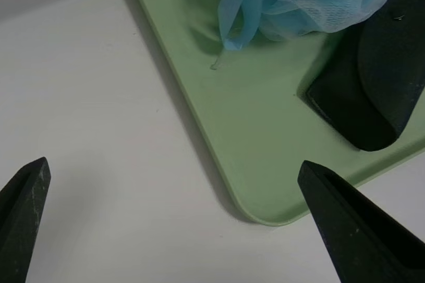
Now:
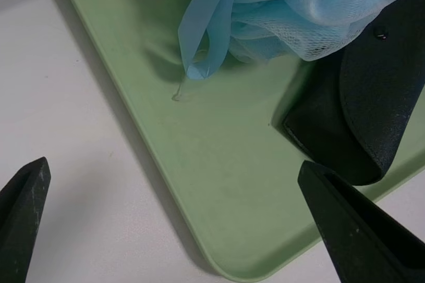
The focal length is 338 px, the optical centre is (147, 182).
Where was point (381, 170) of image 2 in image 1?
[397, 132]
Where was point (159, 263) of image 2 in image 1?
[195, 205]
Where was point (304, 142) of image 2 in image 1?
[325, 110]
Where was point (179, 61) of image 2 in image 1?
[218, 37]
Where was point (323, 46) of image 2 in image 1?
[341, 18]
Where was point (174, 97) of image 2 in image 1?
[212, 66]
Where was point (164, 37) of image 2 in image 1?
[205, 18]
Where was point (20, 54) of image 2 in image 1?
[89, 28]
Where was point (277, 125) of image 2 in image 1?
[301, 95]
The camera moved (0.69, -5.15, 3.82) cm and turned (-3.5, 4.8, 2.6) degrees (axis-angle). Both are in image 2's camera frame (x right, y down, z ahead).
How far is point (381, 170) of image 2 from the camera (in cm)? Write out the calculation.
Same point in image 1: (397, 132)
Lens distortion: small
Without the rotation = (397, 132) rotated by (3.5, -4.8, -2.6) degrees = (355, 104)
Parallax in y = 104 - 170 = -66 px
Pixels from centre = 104 - 182 = -78 px
Depth = (focal length × move down - pixels from centre × move ahead) / parallax = (338 × (-5.15) - (-78) × 3.82) / (-66) = (-1740.7 - (-297.96)) / (-66) = -1442.74 / (-66) = 21.9 cm
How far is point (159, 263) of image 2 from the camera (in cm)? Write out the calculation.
Same point in image 1: (195, 205)
Lens distortion: small
Without the rotation = (195, 205) rotated by (3.5, -4.8, -2.6) degrees = (167, 183)
Parallax in y = 183 - 263 = -80 px
Pixels from centre = 183 - 182 = 1 px
Depth = (focal length × move down - pixels from centre × move ahead) / parallax = (338 × (-5.15) - 1 × 3.82) / (-80) = (-1740.7 - 3.82) / (-80) = -1744.52 / (-80) = 21.8 cm
